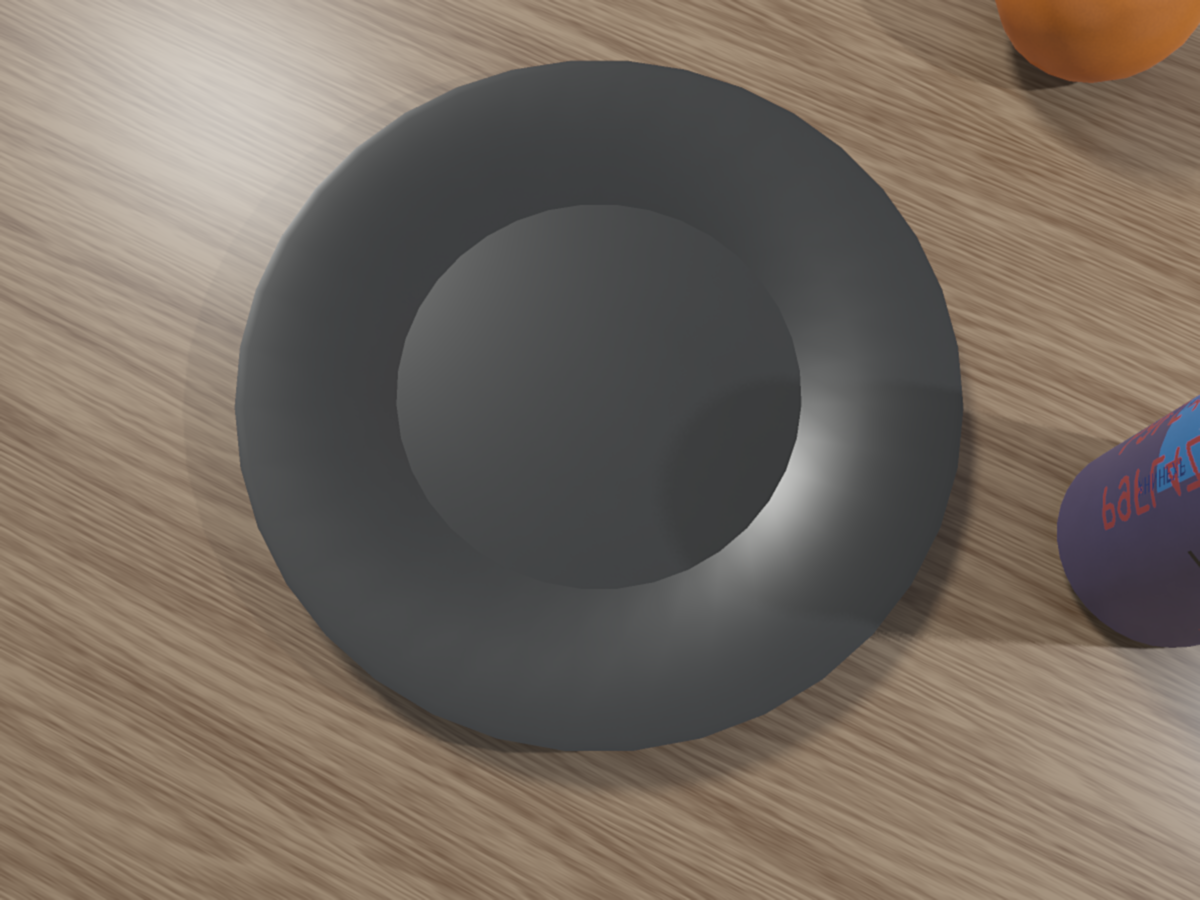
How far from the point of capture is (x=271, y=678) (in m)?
0.35

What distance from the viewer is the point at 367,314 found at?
37.4 centimetres

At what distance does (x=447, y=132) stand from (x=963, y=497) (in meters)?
0.21

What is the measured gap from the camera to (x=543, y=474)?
1.197 feet

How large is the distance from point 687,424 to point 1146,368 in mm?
154

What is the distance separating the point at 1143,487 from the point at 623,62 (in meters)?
0.22

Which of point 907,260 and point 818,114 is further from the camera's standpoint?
point 818,114

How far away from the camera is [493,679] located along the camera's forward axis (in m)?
0.34

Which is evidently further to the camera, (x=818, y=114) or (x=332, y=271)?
(x=818, y=114)

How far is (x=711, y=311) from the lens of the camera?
0.38 metres

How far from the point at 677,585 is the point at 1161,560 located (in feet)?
0.44

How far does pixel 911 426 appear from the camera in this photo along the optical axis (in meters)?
0.36

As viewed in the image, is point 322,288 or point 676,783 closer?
point 676,783

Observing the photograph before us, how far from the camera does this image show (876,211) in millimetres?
378

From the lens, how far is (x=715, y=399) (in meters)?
0.37

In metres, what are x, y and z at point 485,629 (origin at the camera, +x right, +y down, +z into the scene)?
(-0.035, 0.054, 0.345)

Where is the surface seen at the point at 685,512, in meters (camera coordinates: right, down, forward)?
(0.027, 0.020, 0.361)
